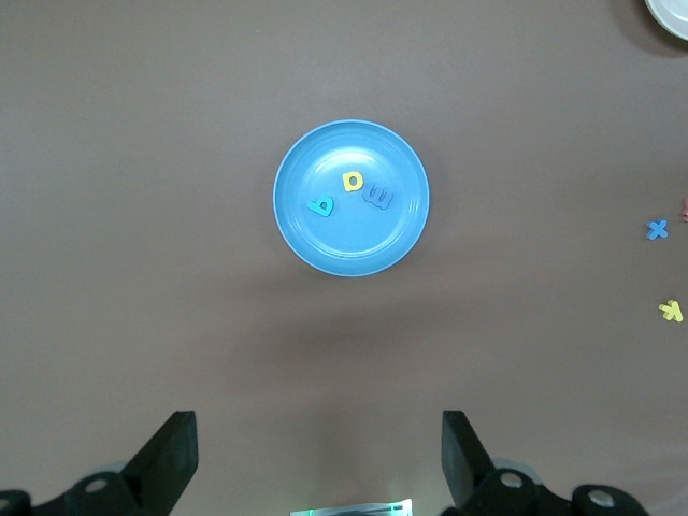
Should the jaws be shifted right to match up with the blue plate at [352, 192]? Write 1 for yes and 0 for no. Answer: 1
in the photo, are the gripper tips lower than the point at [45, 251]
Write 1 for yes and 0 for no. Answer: 1
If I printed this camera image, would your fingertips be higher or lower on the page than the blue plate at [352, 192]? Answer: lower
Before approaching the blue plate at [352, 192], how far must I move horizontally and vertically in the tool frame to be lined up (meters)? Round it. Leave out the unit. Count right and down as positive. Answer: [0.02, -0.12]
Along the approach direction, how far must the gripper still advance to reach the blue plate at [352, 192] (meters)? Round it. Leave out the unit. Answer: 0.39
